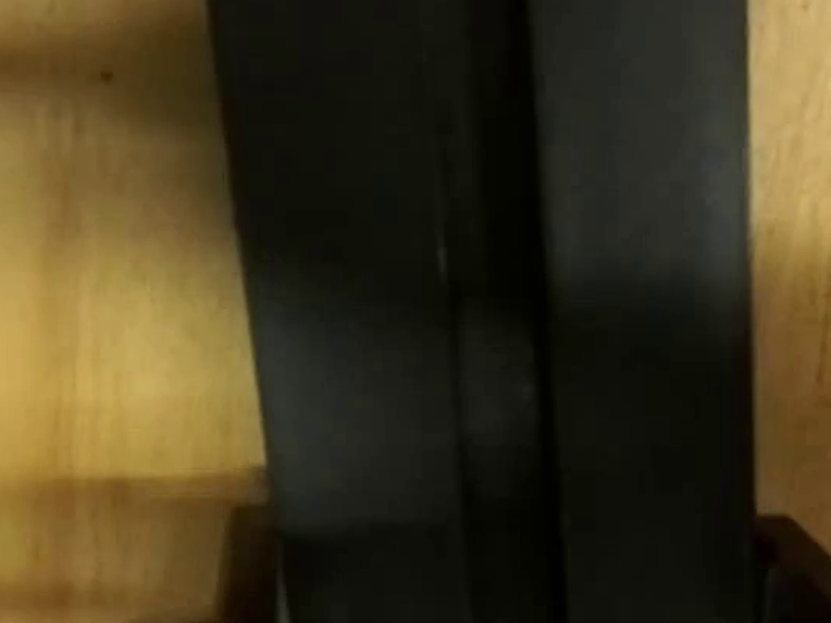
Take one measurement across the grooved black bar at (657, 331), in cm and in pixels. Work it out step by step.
Real size ≈ 2.5 cm
Endpoints: (546, 336), (749, 327)
Apparent size = √((749 − 546)² + (336 − 327)²) = 203 px
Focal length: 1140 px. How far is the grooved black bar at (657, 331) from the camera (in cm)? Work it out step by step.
Distance = focal length × real size / apparent size = 1140 × 2.5 / 203 = 14.0 cm
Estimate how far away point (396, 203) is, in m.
0.138
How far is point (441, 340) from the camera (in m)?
0.143
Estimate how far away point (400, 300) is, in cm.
14.2
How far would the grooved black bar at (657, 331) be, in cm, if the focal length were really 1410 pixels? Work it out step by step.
Distance = focal length × real size / apparent size = 1410 × 2.5 / 203 = 17.4 cm
